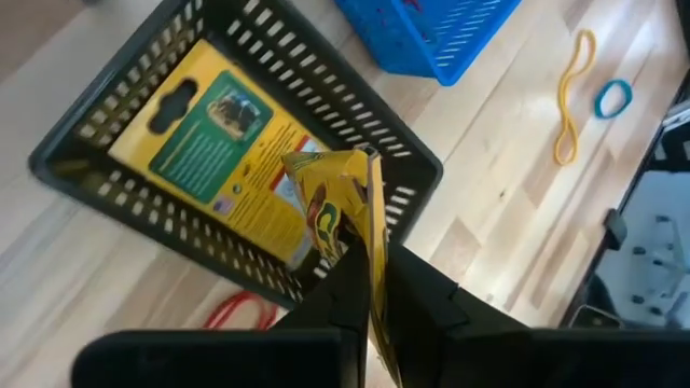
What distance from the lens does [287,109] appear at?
0.194 meters

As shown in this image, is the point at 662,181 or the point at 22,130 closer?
the point at 22,130

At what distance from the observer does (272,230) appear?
19.9 centimetres

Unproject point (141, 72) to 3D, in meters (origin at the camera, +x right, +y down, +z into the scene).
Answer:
(-0.082, -0.050, 0.138)

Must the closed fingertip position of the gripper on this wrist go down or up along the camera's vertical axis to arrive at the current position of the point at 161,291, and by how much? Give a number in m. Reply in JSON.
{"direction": "down", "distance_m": 0.031}

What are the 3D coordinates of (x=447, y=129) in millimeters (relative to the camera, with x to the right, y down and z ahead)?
(80, -53, 276)

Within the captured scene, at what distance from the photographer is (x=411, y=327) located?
2.92 inches

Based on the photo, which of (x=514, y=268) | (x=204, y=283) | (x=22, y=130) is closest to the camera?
(x=22, y=130)

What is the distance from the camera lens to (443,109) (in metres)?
0.271

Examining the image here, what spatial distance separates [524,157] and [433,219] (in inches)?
4.90

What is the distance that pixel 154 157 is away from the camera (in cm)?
16.5

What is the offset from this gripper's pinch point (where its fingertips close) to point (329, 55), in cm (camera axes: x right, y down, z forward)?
(-1.8, -8.4, 5.1)

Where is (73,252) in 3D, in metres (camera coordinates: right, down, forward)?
(-0.130, 0.026, 0.164)

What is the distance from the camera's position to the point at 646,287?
2.557m

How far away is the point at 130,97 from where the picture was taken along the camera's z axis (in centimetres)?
14.5

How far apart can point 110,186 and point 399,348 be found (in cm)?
12.8

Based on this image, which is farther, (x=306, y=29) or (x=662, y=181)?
(x=662, y=181)

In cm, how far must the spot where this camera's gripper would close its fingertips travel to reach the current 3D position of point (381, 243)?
2.1

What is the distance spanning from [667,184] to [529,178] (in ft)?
10.108

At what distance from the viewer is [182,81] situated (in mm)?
166

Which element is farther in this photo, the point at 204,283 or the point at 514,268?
the point at 514,268

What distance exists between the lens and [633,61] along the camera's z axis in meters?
0.413

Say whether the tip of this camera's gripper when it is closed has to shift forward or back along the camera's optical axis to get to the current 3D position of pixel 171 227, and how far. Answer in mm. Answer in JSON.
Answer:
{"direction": "forward", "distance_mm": 35}

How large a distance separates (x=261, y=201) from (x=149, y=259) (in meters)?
0.065

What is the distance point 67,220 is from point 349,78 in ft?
0.488

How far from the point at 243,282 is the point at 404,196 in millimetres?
104

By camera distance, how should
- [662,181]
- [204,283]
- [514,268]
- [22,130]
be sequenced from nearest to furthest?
[22,130], [204,283], [514,268], [662,181]
